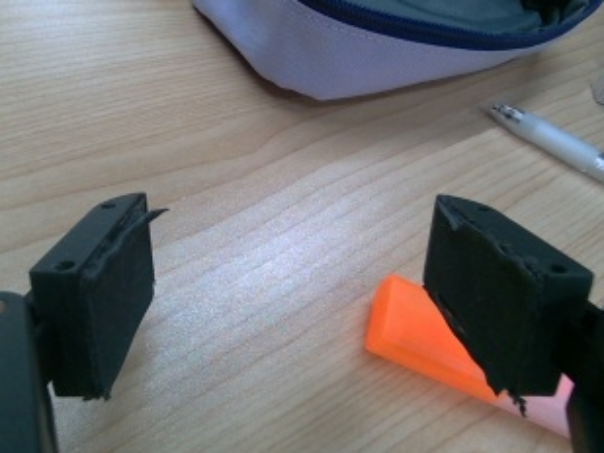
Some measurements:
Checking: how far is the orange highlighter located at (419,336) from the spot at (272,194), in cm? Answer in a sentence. The Euclidean distance from the orange highlighter located at (419,336) to the spot at (272,194) measures 6.8 centimeters.
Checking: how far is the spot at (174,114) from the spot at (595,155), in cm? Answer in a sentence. The Euclidean distance from the spot at (174,114) to the spot at (595,155) measures 19.5 centimeters.
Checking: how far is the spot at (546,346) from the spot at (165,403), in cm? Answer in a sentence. The Euclidean distance from the spot at (546,346) to the spot at (165,403) measures 8.5 centimeters.
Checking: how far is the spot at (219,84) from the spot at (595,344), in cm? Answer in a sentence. The Euclidean distance from the spot at (219,84) to the spot at (595,344) measures 15.1 centimeters.
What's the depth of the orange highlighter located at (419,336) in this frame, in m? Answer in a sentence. Seen from the camera, the orange highlighter located at (419,336) lies at a depth of 0.121 meters.
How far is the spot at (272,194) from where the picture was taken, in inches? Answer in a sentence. The camera sees the spot at (272,194) at a depth of 6.0 inches.
